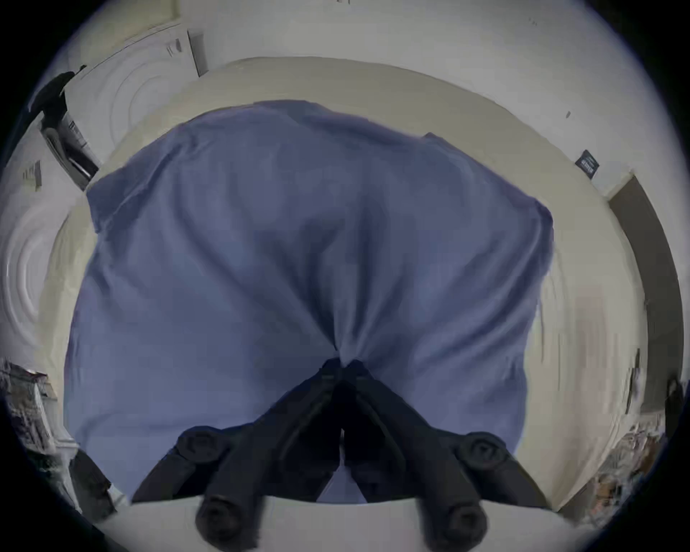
Q1. Please tell me the depth of the spot at pixel (327, 200) as seen from the camera. Give it in cm. Reply in plain English.
A1. The spot at pixel (327, 200) is at a depth of 16.2 cm.

Q2. Depth to the spot at pixel (366, 110), please. Give it in cm. Reply in plain English.
A2. Along the camera's viewing axis, the spot at pixel (366, 110) is 22.4 cm out.

Q3. If you measured from the camera, how much farther would the spot at pixel (392, 113) be than the spot at pixel (273, 222)? Give it in cm. Reply in plain English.
A3. The depth of the spot at pixel (392, 113) exceeds that of the spot at pixel (273, 222) by 7.2 cm.

